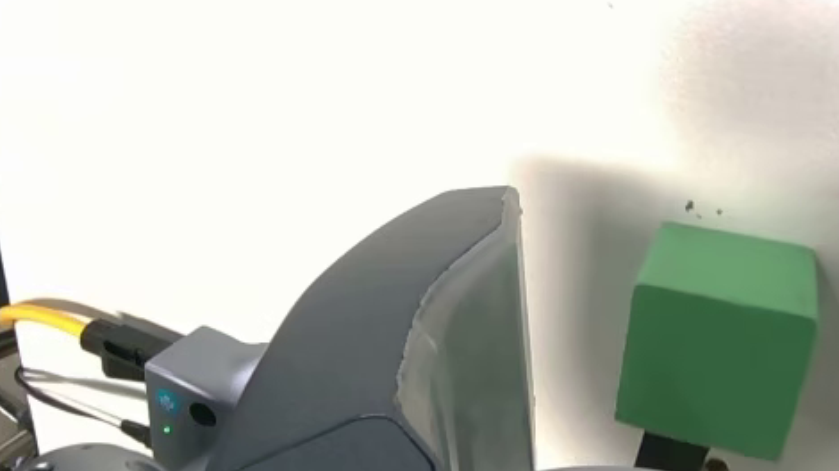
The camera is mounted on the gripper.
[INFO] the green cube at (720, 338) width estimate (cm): 4
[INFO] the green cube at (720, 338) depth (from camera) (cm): 15
